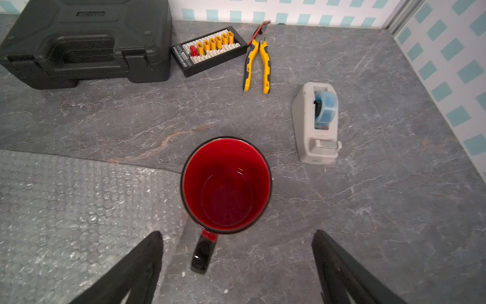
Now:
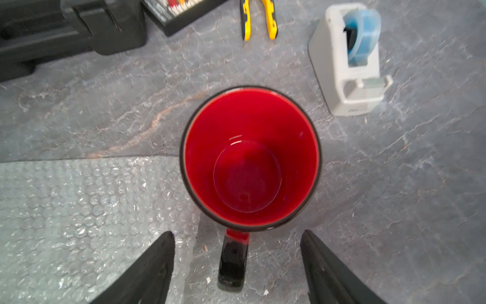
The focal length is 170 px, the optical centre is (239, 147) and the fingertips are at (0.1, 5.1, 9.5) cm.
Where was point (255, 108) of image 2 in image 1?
[237, 153]
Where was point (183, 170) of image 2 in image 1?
[181, 187]
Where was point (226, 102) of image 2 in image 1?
[219, 145]
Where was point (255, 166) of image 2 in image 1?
[234, 191]
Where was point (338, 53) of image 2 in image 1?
[308, 117]
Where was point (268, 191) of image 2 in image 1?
[240, 212]
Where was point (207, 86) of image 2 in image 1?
[209, 121]
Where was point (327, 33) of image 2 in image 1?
[302, 101]
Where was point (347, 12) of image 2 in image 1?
[317, 89]
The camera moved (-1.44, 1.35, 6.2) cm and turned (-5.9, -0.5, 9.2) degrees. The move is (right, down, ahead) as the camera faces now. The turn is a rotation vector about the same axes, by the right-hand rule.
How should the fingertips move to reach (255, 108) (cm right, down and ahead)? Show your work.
Match in image 1: (237, 153)
Lens distortion: small, but non-square pixels can throw off triangulation
Depth ≈ 13.4 cm
Right of the camera ≈ 1.3 cm
Down from the camera ≈ -2.9 cm
From the fingertips = (right, down, depth) - fingertips = (1.3, -2.9, 13.4) - (0.1, 5.1, 9.5) = (1.2, -8.0, 3.9) cm
Is that point where the fingertips would close? no
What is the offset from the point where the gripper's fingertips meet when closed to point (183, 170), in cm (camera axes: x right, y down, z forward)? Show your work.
Match in image 1: (181, 187)
Lens distortion: small
Corrected for the turn = (181, 187) rotated by (5.9, 0.5, -9.2) degrees = (189, 177)
Shift in y = 177 - 170 = 7 px, too small to triangulate
Depth ≈ 10.6 cm
Right of the camera = (x - centre x) × depth / focal length = (183 - 239) × 10.6 / 170 = -3.5 cm
Down from the camera = (y - centre y) × depth / focal length = (170 - 147) × 10.6 / 170 = 1.4 cm
From the fingertips = (right, down, depth) - fingertips = (-3.5, 1.4, 10.6) - (0.1, 5.1, 9.5) = (-3.6, -3.7, 1.1) cm
Is that point where the fingertips would close? no
